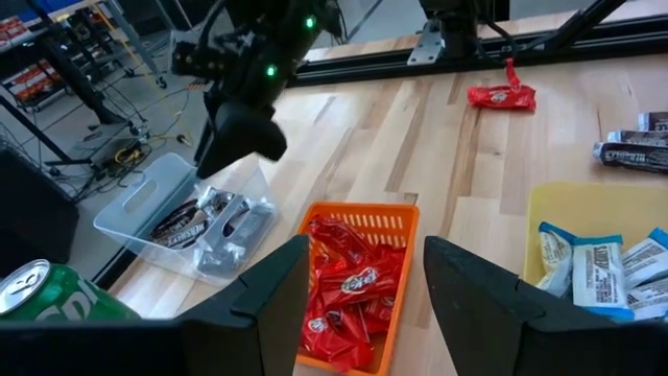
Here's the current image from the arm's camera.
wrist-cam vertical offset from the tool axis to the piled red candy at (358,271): 0.108 meters down
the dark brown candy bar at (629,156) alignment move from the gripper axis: 0.278 meters right, 0.025 meters down
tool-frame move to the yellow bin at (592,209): 0.195 meters right, 0.050 meters down, 0.153 meters forward
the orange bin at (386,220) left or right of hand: right
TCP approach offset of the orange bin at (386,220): 0.201 meters
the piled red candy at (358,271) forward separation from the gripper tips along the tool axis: 0.153 meters
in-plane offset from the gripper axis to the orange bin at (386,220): 0.037 meters right, 0.083 meters down
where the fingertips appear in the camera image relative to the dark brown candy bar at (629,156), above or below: below
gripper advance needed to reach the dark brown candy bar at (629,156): 0.226 meters
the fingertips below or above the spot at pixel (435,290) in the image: above
